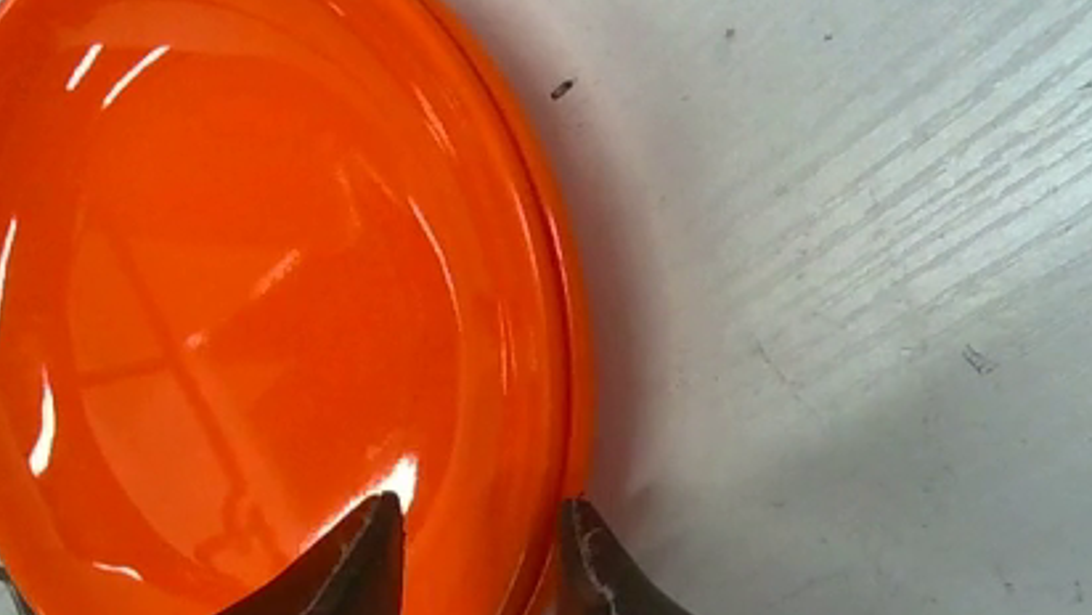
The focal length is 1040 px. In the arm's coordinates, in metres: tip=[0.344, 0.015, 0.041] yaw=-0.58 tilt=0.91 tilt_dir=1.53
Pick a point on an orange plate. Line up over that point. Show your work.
Orange plate: pixel (250, 277)
Going straight down, the gripper lands at: (527, 507)
Offset right in the image ≈ -0.065 m
Offset up in the image ≈ 0.034 m
Image right, in the arm's axes = (cos(yaw), sin(yaw)) = (cos(-0.58), sin(-0.58)) = (0.836, -0.548)
Image up, in the arm's axes = (-sin(yaw), cos(yaw)) = (0.548, 0.836)
Move = offset right × image right + offset up × image up = -0.065 × (0.836, -0.548) + 0.034 × (0.548, 0.836) = (-0.036, 0.064) m
Target = tip + move = (0.344, 0.015) + (-0.036, 0.064) = (0.308, 0.079) m
Length of the move = √((-0.036)² + 0.064²) = 0.073 m
Lined up to begin with (within 0.02 m)? 0.073 ≥ 0.02, so no
